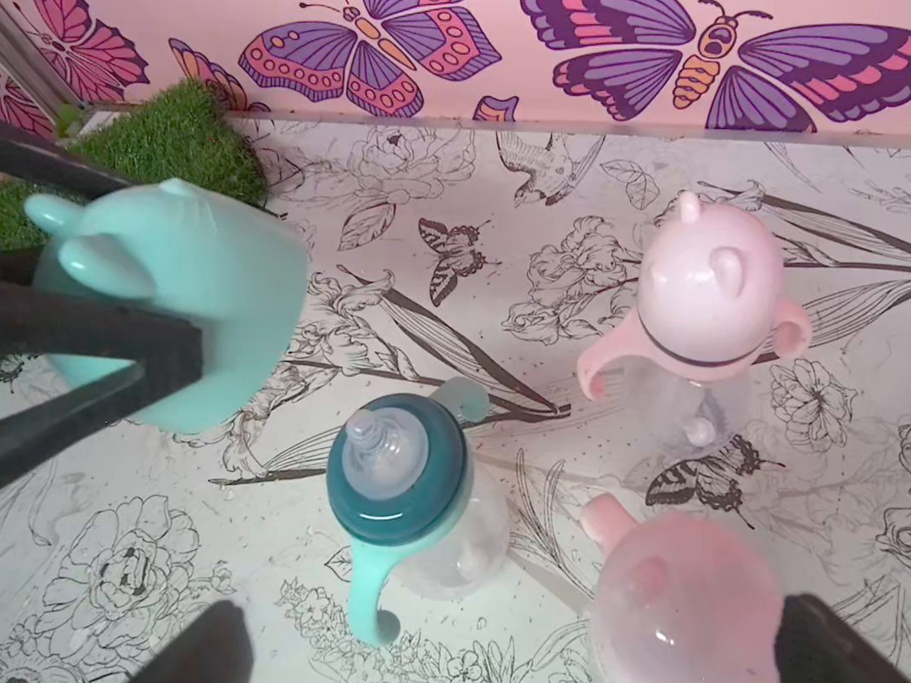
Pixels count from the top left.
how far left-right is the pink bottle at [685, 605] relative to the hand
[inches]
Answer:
2.1 inches right
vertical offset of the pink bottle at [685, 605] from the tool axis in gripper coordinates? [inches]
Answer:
2.7 inches down
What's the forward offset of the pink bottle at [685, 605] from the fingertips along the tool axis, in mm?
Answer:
59 millimetres
